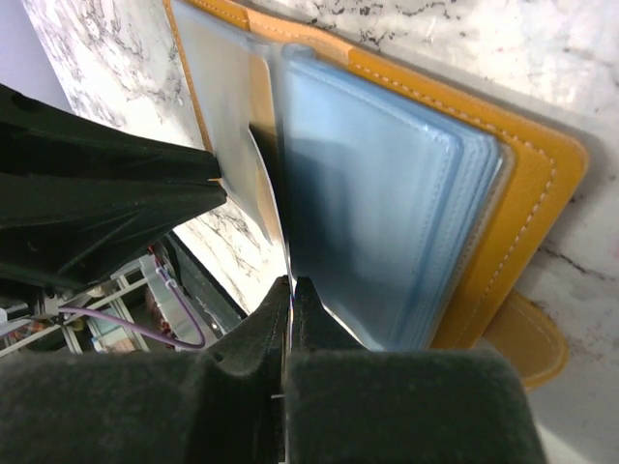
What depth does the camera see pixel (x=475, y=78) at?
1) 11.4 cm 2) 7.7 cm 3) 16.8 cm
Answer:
2)
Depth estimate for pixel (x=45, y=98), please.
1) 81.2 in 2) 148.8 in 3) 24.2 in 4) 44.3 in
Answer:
3)
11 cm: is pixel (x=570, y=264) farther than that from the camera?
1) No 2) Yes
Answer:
1)
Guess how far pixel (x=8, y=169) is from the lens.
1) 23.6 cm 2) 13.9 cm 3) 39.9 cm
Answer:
2)
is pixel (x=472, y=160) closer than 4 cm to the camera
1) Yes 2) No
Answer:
2)
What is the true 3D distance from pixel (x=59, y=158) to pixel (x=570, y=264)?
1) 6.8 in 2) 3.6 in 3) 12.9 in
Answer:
1)
